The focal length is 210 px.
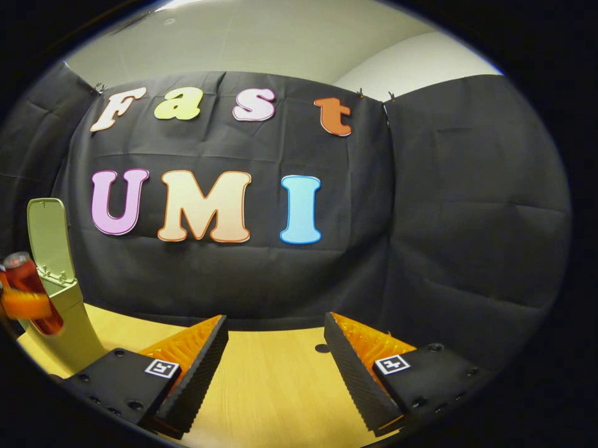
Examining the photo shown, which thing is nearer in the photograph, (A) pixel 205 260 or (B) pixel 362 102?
(A) pixel 205 260

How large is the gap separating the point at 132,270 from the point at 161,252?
16.3 cm

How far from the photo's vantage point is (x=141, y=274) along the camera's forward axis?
1.967 feet

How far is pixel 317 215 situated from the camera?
0.851 metres

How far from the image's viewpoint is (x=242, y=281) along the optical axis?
2.376ft

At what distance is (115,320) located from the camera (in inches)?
16.22

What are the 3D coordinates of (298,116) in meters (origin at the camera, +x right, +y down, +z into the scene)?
(0.018, -0.615, 0.899)

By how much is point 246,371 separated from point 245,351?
0.320 ft

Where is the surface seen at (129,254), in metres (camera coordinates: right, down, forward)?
(-0.658, 0.117, 0.590)

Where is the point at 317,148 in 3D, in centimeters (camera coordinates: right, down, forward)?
(9.7, -40.0, 89.7)

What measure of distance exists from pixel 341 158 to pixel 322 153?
0.093 m

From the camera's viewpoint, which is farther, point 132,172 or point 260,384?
point 132,172

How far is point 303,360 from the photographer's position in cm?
44.8

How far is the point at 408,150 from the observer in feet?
3.001

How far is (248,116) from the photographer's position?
82.4 cm

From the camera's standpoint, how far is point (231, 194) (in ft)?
2.447

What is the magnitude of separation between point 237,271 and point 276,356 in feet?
1.257

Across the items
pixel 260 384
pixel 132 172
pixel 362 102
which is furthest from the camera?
pixel 362 102

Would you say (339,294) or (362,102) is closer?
(339,294)

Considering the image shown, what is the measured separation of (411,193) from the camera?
88.6 centimetres

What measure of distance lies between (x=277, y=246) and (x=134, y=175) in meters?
0.690

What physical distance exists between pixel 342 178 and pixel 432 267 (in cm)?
59.6

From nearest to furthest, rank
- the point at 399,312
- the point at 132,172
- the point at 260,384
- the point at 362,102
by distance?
the point at 260,384
the point at 132,172
the point at 399,312
the point at 362,102
